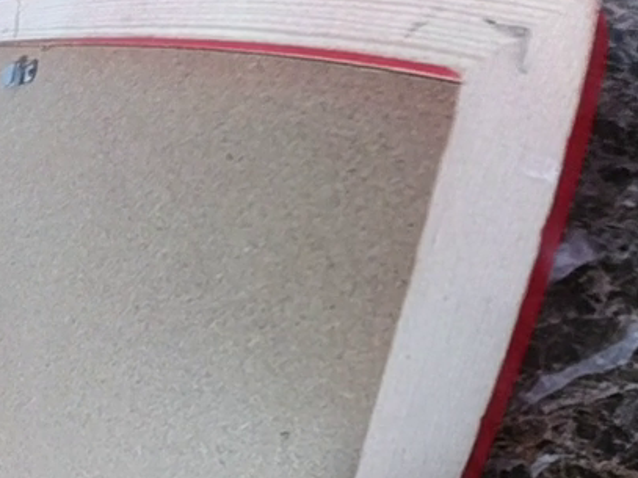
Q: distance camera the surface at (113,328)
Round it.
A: ~12 centimeters
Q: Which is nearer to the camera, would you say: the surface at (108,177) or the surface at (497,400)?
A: The surface at (497,400)
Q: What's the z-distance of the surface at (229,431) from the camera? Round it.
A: ~10 centimeters
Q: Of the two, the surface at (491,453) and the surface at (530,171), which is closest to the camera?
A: The surface at (530,171)
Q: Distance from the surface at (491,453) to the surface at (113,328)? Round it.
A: ~9 centimeters
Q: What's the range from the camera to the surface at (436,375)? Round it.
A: ~7 centimeters
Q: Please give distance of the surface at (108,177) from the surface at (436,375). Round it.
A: ~9 centimeters
